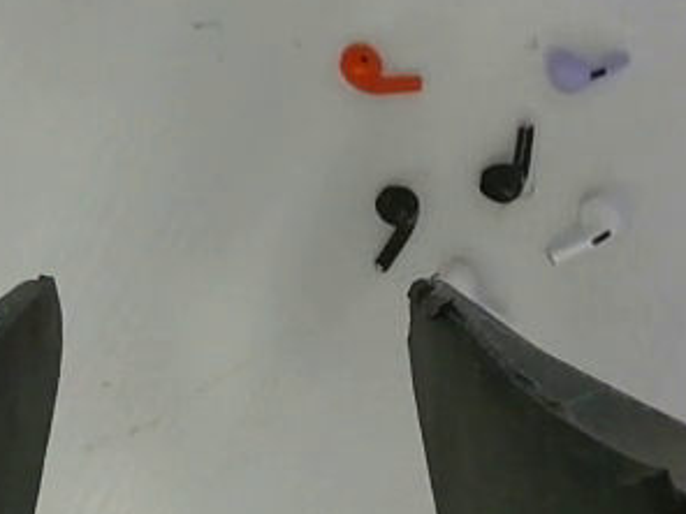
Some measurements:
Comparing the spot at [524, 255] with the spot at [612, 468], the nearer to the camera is the spot at [612, 468].
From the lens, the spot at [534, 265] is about 0.362 m away.
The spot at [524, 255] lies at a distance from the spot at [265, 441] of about 0.122 m.
